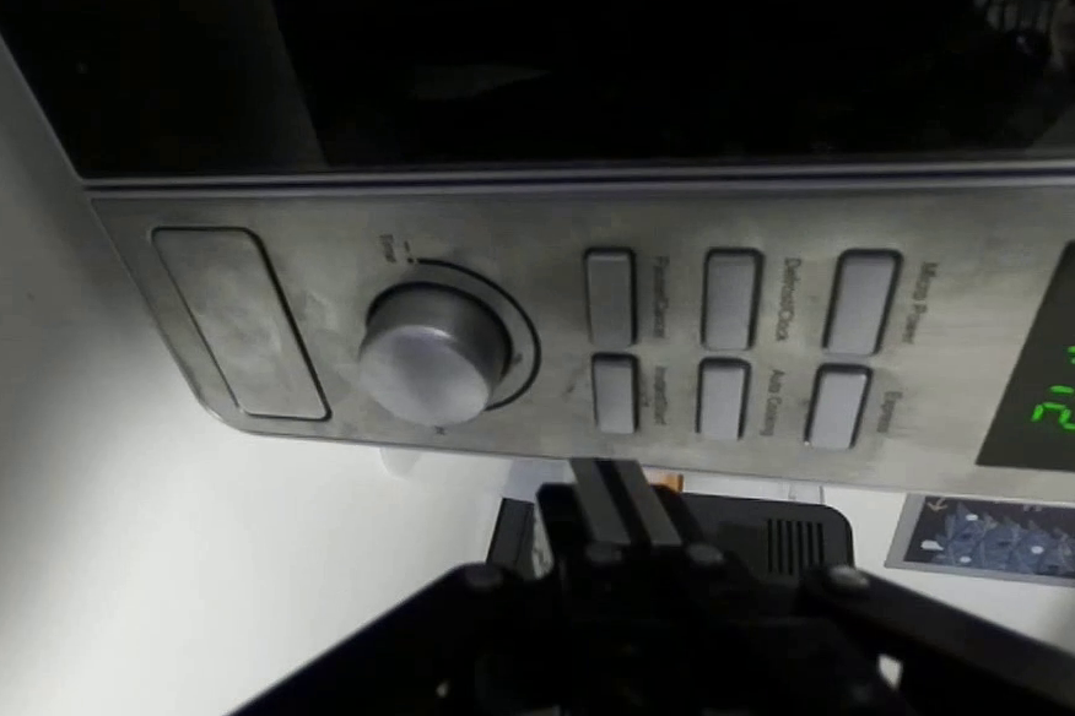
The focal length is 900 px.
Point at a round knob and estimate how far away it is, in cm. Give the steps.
Location: (435, 347)
Edge pixels: (366, 335), (501, 377)
Apparent size = √((501 - 366)² + (377 - 335)²) = 141 px
Actual size ≈ 2.8 cm
Distance from the camera = focal length · actual size / apparent size = 900 · 2.8 / 141 = 17.9 cm
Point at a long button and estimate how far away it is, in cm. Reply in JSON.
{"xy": [865, 270], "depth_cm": 14.7}
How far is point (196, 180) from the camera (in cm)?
17.1
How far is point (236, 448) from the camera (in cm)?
27.0
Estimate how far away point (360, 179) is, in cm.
16.1
